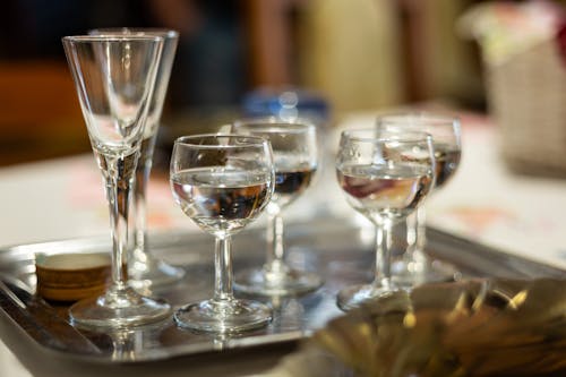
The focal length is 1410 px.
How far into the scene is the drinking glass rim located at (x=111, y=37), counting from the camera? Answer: 73.7 cm
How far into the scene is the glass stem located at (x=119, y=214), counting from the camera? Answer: 77.4 cm
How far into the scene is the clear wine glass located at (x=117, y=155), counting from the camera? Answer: 76.0 cm
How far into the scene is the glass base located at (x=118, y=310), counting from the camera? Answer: 75.2 cm
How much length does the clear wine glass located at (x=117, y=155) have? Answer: 15.3 cm
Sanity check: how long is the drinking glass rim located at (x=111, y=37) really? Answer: 5.3 cm
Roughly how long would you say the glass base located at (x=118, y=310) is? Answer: 5.4 cm
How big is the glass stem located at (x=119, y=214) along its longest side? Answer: 7.3 cm
